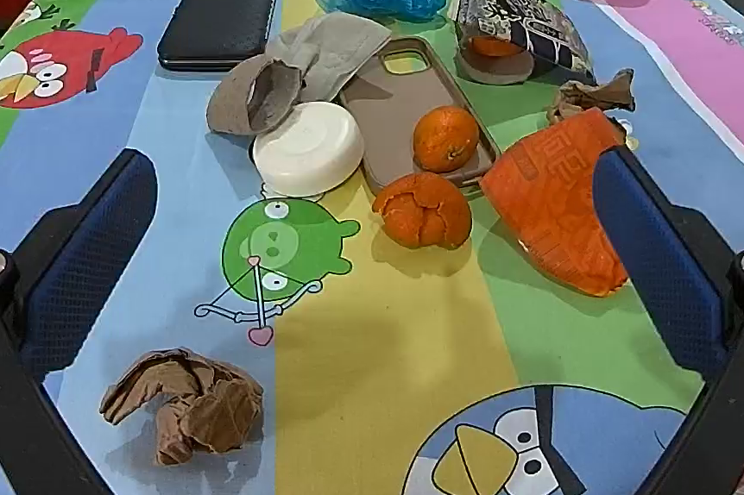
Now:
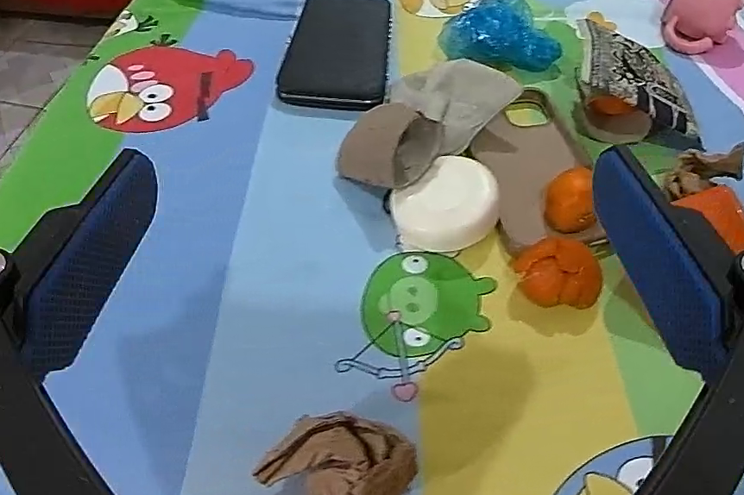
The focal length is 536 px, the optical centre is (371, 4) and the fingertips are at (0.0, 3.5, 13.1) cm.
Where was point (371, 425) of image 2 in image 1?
[205, 361]
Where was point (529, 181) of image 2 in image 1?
[402, 125]
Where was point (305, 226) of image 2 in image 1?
[175, 179]
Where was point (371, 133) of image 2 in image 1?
[233, 84]
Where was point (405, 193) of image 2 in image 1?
[265, 140]
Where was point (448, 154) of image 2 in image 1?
[312, 101]
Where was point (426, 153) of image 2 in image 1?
[286, 99]
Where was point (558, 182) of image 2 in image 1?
[424, 121]
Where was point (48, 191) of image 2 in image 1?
out of view
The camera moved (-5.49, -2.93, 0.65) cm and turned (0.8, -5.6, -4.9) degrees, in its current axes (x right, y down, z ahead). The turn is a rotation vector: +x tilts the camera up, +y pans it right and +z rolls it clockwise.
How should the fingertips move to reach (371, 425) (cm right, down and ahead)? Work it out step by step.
Match in image 1: (205, 361)
Lens distortion: too large to triangulate
Estimated depth ~ 15.0 cm
Right of the camera ~ 0.0 cm
Down from the camera ~ 15.4 cm
Offset = (right, down, depth) - fingertips = (0.0, 15.4, 15.0) - (0.0, 3.5, 13.1) = (0.0, 11.9, 1.9) cm
Would the fingertips close on that exact spot? no
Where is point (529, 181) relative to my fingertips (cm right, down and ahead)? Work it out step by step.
Match in image 1: (402, 125)
Lens distortion: too large to triangulate
Estimated depth ~ 30.9 cm
Right of the camera ~ 9.8 cm
Down from the camera ~ 11.0 cm
Offset = (right, down, depth) - fingertips = (9.8, 11.0, 30.9) - (0.0, 3.5, 13.1) = (9.8, 7.5, 17.8) cm
Would the fingertips close on that exact spot? no
